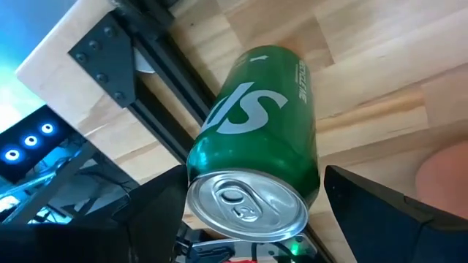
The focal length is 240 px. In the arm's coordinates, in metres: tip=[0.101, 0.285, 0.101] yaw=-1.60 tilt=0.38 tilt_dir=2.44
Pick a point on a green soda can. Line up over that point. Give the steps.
Green soda can: at (254, 177)
Where the gripper would land: (257, 175)
Gap right in the image ≈ 0.002 m
Gap up in the image ≈ 0.015 m
Image right, in the arm's axes = (cos(yaw), sin(yaw)) = (cos(-1.60), sin(-1.60)) = (-0.029, -1.000)
Image up, in the arm's axes = (-sin(yaw), cos(yaw)) = (1.000, -0.029)
Move = gap right * image right + gap up * image up = 0.002 * (-0.029, -1.000) + 0.015 * (1.000, -0.029) = (0.015, -0.002) m
New position = tip + move = (0.101, 0.285) + (0.015, -0.002) = (0.116, 0.283) m
Distance to move = sqrt(0.015^2 + (-0.002)^2) = 0.015 m
Lined up already (within 0.02 m)? 0.015 < 0.02, so yes
